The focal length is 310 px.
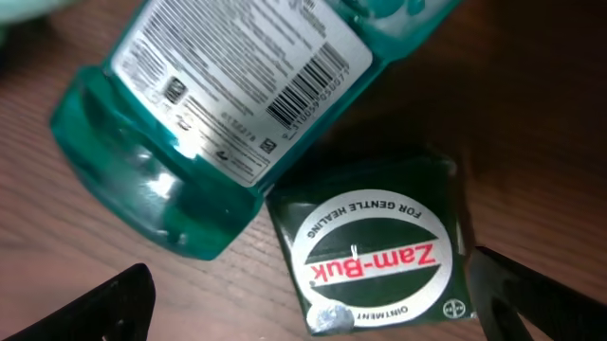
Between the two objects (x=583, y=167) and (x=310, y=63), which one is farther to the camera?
(x=583, y=167)

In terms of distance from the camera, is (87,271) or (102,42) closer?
(102,42)

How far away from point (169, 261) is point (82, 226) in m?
0.046

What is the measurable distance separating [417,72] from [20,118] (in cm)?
16.8

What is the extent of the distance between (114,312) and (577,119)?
15.8 centimetres

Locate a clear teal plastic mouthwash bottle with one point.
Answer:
(190, 123)

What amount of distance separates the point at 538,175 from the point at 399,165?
0.193ft

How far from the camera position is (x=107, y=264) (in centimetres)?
15.2

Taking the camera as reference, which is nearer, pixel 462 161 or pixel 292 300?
pixel 462 161

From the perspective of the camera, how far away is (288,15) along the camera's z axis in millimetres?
76

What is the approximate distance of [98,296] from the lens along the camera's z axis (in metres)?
0.075

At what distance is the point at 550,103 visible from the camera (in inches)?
4.23

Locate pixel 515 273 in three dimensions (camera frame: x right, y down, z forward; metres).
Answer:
(0.050, 0.024, 0.071)

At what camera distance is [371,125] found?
0.384 feet

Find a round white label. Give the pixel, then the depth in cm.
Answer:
(369, 251), 10.5 cm

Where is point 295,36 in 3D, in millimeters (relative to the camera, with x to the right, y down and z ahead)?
(-1, -34, 78)

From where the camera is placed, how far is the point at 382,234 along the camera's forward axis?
10.3 centimetres

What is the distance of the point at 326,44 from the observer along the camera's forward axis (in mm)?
77

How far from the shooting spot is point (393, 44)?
8.1cm
